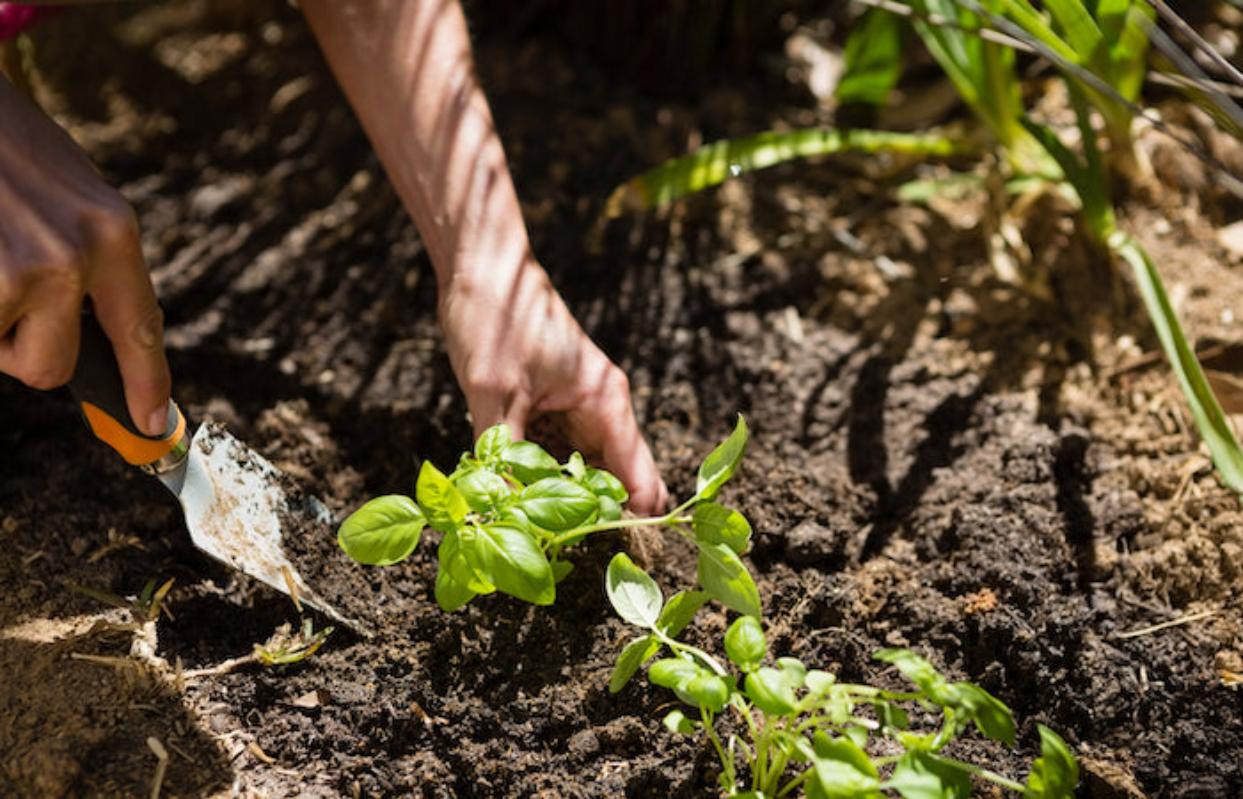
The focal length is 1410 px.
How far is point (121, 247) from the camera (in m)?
0.559
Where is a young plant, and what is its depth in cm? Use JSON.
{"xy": [544, 521], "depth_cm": 57.6}
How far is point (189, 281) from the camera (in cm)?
85.1
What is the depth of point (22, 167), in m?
0.560
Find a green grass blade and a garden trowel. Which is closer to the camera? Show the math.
Green grass blade: at (766, 157), depth ≈ 83.4 cm
Garden trowel: at (205, 476), depth ≈ 64.8 cm
Depths: 64.8 < 83.4
Closer to the camera: garden trowel
